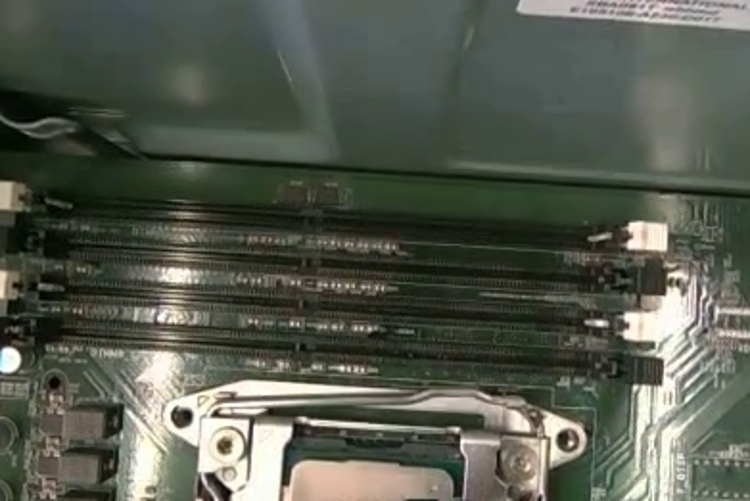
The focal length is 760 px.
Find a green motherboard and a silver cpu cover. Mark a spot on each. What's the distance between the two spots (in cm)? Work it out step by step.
Green motherboard: at (747, 363), depth ~ 18.9 cm
Silver cpu cover: at (311, 469), depth ~ 17.8 cm
Offset in the image plane ~ 11.0 cm
Depth offset = 18.9 - 17.8 = 1.1 cm
Distance = sqrt(offset in the image plane**2 + depth offset**2) = sqrt(11.0**2 + 1.1**2) = 11.1 cm
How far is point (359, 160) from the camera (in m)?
0.184
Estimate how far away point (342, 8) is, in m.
0.092
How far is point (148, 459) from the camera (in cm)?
18.4
